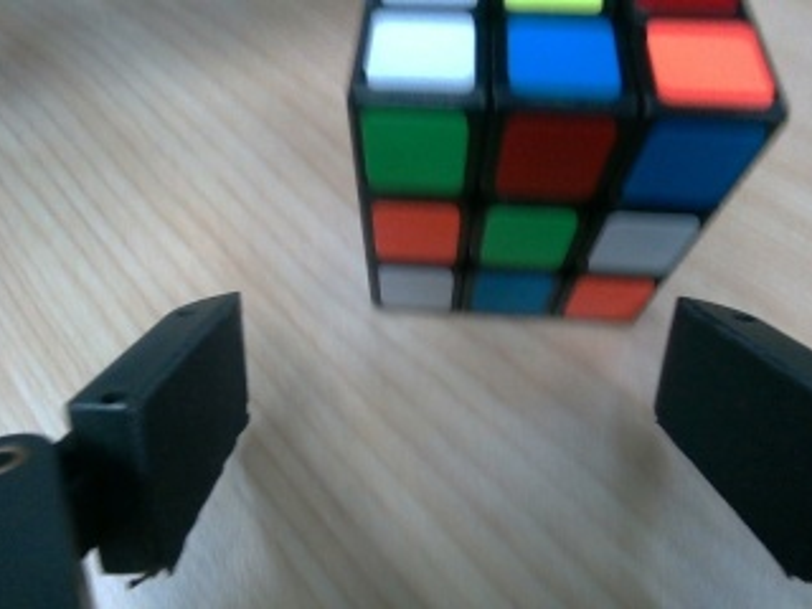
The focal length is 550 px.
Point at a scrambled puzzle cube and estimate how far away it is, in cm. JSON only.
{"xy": [564, 120], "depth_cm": 7.1}
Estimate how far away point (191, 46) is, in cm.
16.5
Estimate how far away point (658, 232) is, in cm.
8.8
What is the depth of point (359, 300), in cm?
12.0
